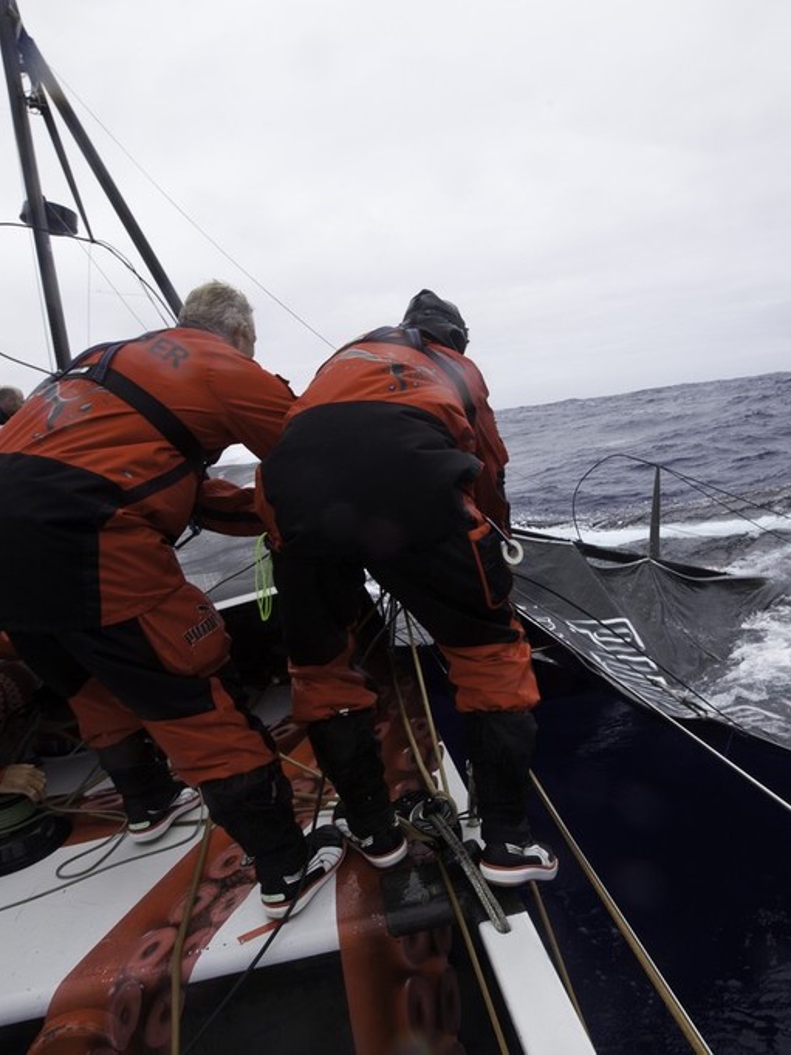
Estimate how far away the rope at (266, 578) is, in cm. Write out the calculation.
Edges: (258, 538), (268, 621)
True size: about 33.6 cm
Size in pixels = sqrt((268 - 258)^2 + (621 - 538)^2) = 84 px
Focal length: about 740 px
Distance = focal length * true size / size in pixels = 740 * 33.6 / 84 = 296.0 cm
